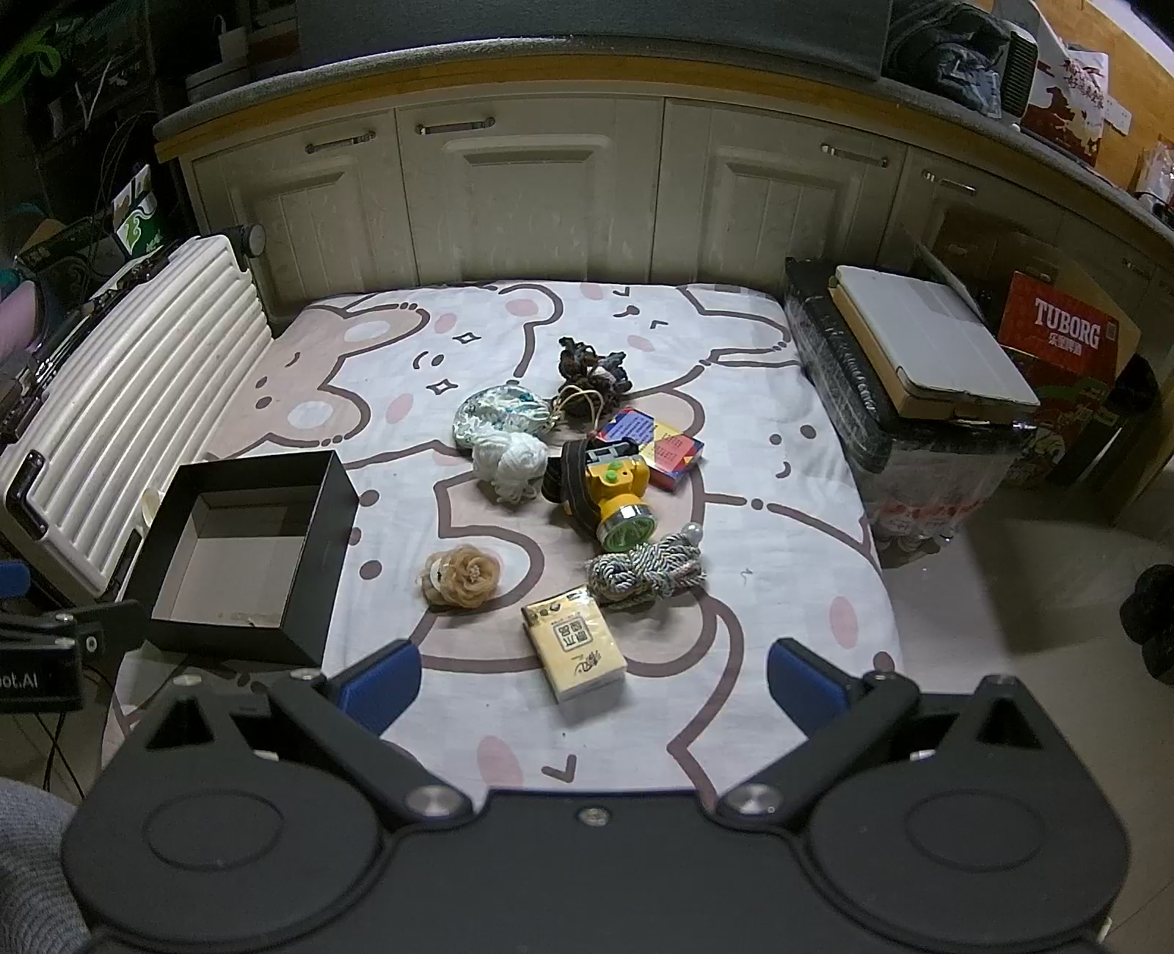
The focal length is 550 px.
What does the yellow tissue pack located at <569, 630> measure across (cm)? A rough figure will do. Answer in a sentence.
Answer:
That'd be about 5 centimeters.
how far away is the yellow tissue pack located at <569, 630> from the white yarn ball located at <507, 461>
(in cm) A rough figure will do. Tell me briefly.
Answer:
About 16 centimeters apart.
The yellow tissue pack located at <569, 630> is how far from the camera (cm)? A rough figure will do. Tell me briefly.
Answer:
39 centimeters.
